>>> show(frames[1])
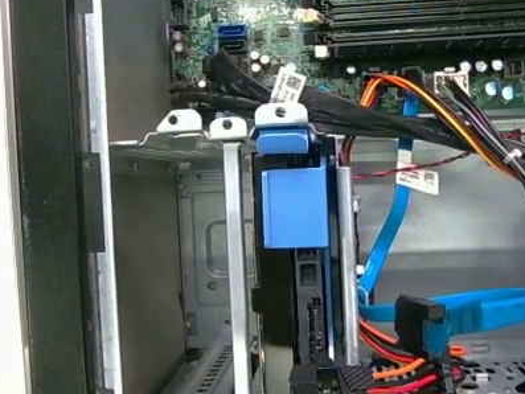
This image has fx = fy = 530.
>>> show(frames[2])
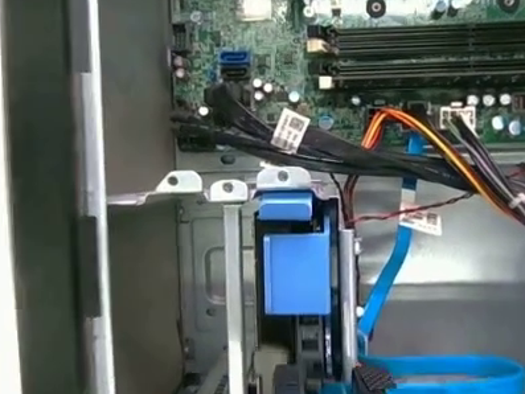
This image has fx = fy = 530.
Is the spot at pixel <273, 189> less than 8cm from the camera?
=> no
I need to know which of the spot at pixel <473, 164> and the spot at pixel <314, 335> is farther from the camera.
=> the spot at pixel <473, 164>
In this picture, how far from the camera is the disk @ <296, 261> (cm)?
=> approximately 16.9cm
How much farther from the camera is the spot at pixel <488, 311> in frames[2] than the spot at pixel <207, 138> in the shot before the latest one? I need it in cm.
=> 13.9cm
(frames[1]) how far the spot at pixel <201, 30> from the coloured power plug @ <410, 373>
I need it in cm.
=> approximately 22.8cm
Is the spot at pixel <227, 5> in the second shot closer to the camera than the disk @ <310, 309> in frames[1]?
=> no
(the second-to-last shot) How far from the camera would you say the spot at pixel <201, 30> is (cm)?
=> approximately 31.5cm
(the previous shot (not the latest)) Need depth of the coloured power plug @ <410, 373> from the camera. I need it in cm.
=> approximately 18.0cm
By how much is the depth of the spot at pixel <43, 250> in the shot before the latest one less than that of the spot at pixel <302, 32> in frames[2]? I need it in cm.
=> 13.5cm
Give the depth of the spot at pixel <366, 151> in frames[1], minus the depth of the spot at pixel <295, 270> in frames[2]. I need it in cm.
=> 14.9cm
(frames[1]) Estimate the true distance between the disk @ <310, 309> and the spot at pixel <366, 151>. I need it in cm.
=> approximately 16.1cm
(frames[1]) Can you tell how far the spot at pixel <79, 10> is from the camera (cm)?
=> approximately 16.8cm
